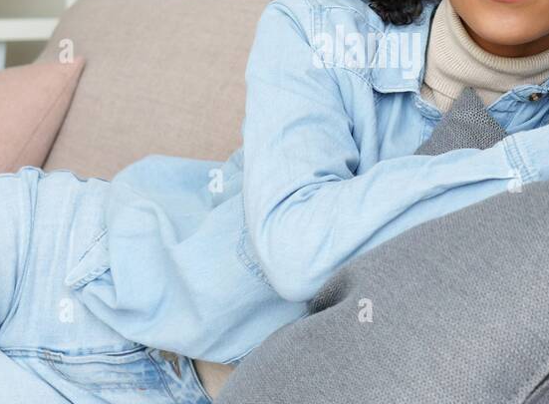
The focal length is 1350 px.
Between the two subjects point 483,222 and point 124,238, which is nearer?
point 483,222

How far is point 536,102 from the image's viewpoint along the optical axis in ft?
5.10

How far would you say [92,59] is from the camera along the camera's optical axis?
7.82 ft

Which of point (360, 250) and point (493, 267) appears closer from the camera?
point (493, 267)

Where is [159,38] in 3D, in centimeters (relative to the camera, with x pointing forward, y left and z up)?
(229, 19, 28)

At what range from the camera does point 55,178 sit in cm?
166

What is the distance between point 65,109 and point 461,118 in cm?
109

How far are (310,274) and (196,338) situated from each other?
0.21 m

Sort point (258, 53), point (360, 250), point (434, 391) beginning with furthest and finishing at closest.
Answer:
point (258, 53), point (360, 250), point (434, 391)

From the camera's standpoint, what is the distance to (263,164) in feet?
4.51

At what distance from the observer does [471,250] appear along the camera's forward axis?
1062 mm

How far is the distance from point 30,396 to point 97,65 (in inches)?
38.4

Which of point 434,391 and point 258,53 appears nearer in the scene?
point 434,391

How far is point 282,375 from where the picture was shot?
3.68 ft

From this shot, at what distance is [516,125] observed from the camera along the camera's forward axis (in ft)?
5.14

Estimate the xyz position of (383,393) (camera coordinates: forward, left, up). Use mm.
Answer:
(1023, -82, -143)

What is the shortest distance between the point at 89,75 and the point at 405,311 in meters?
1.40

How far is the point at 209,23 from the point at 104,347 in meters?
0.84

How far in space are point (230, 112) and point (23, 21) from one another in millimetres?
1659

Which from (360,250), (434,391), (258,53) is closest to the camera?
(434,391)

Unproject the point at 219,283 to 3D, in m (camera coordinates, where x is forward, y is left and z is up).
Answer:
(1.43, 0.06, -0.08)

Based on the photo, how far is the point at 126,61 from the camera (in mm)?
2308

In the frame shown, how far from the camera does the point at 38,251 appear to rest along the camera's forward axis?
62.6 inches
